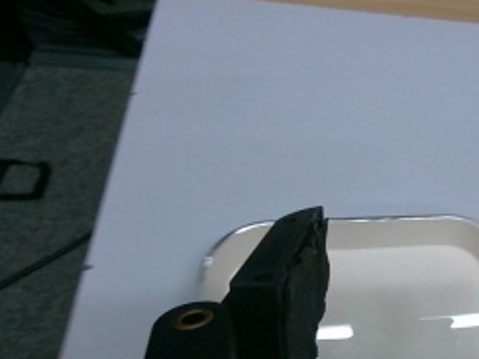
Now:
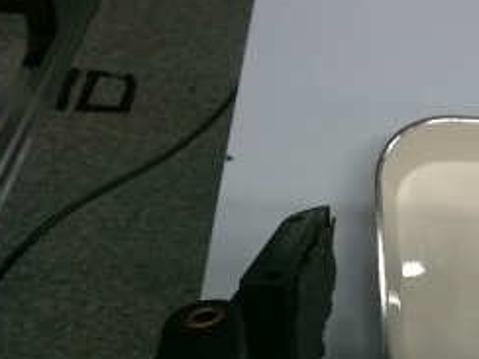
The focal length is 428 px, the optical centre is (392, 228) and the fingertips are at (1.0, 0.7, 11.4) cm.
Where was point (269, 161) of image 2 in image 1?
[126, 268]
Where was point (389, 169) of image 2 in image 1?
[214, 273]
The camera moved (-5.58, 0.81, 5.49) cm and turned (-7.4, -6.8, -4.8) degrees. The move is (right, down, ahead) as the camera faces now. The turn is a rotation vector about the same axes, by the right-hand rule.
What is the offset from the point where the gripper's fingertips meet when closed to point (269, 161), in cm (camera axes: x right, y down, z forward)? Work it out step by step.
Match in image 1: (126, 268)
Lens distortion: small
With the camera's turn undone = (126, 268) rotated by (7.4, 6.8, 4.8) degrees = (192, 193)
Shift in x = 192 - 269 = -77 px
Pixels from centre = 192 - 392 = -200 px
Depth = (focal length · move right - pixels from centre · move ahead) / shift = (428 · (-5.58) - (-200) · 5.49) / (-77) = (-2388.24 - (-1098)) / (-77) = -1290.24 / (-77) = 16.8 cm
Right of the camera = (x - centre x) · depth / focal length = (269 - 392) · 16.8 / 428 = -4.8 cm
Down from the camera = (y - centre y) · depth / focal length = (161 - 228) · 16.8 / 428 = -2.6 cm
From the fingertips = (right, down, depth) - fingertips = (-4.8, -2.6, 16.8) - (1.0, 0.7, 11.4) = (-5.8, -3.3, 5.4) cm
Would the fingertips close on that exact spot? no
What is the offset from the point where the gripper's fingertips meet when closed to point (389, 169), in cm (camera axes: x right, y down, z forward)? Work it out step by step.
Match in image 1: (214, 273)
Lens distortion: small
With the camera's turn undone = (214, 273) rotated by (7.4, 6.8, 4.8) degrees = (271, 205)
Shift in x = 271 - 389 = -118 px
Pixels from centre = 271 - 392 = -121 px
Depth = (focal length · move right - pixels from centre · move ahead) / shift = (428 · (-5.58) - (-121) · 5.49) / (-118) = (-2388.24 - (-664.29)) / (-118) = -1723.95 / (-118) = 14.6 cm
Right of the camera = (x - centre x) · depth / focal length = (389 - 392) · 14.6 / 428 = -0.1 cm
Down from the camera = (y - centre y) · depth / focal length = (169 - 228) · 14.6 / 428 = -2.0 cm
From the fingertips = (right, down, depth) - fingertips = (-0.1, -2.0, 14.6) - (1.0, 0.7, 11.4) = (-1.1, -2.7, 3.2) cm
Would the fingertips close on that exact spot? no
